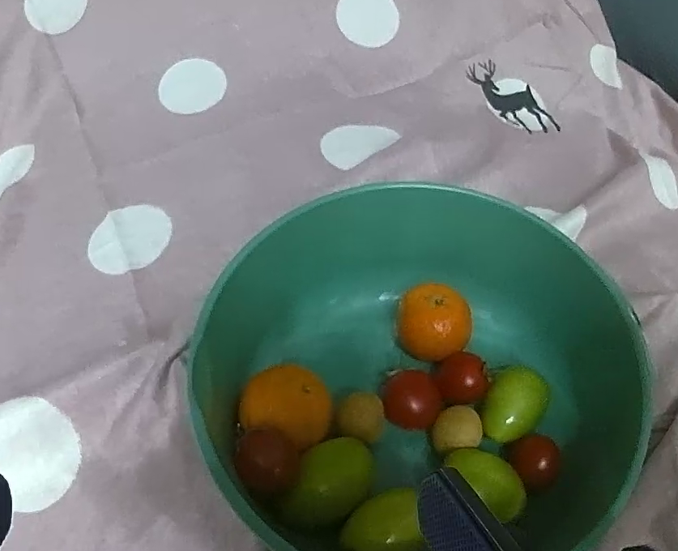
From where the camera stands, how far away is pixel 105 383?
0.800 feet

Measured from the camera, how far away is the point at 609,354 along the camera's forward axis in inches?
8.71

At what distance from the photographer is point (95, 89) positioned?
0.437 m

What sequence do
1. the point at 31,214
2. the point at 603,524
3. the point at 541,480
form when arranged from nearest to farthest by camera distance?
1. the point at 603,524
2. the point at 541,480
3. the point at 31,214

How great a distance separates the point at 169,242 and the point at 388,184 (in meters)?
0.169

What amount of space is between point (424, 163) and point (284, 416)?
0.806 feet

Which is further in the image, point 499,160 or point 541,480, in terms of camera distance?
point 499,160

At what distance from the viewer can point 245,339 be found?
244mm

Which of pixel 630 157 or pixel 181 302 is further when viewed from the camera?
pixel 630 157

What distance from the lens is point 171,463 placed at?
0.741 feet

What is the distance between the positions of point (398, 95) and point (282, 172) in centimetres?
16.6

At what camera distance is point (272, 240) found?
0.805 feet

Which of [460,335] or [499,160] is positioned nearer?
[460,335]

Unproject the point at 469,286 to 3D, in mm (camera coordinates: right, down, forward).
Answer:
(79, 5, 295)

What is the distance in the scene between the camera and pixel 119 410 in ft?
0.798

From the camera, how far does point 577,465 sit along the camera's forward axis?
21.4 cm

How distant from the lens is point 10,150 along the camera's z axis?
0.409 meters

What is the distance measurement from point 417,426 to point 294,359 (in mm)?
78

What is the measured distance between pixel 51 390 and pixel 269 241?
0.475ft

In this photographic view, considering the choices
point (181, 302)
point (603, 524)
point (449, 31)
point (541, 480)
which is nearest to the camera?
point (603, 524)

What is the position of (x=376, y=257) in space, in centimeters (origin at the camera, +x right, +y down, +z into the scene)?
(2.2, -1.1, 28.8)

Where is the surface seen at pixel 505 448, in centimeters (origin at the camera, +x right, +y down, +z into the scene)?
(8.9, 8.4, 23.5)

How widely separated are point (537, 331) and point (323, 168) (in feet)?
0.690
